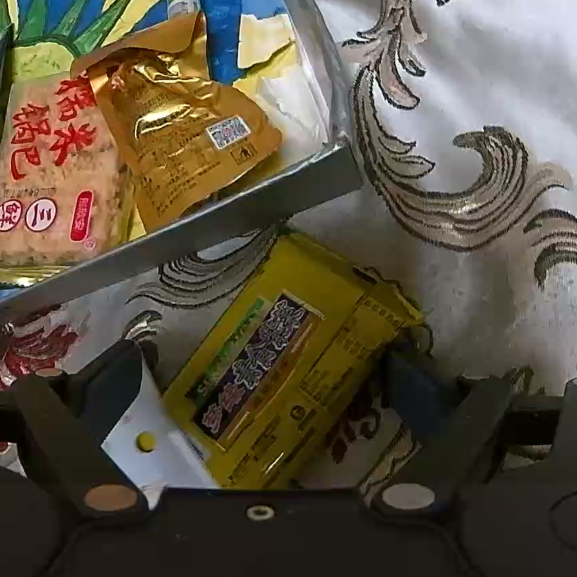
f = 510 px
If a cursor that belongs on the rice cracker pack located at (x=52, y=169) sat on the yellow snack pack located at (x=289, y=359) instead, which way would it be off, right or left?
right

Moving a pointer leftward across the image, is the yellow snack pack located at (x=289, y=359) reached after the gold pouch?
no

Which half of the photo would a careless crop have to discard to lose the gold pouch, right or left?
left

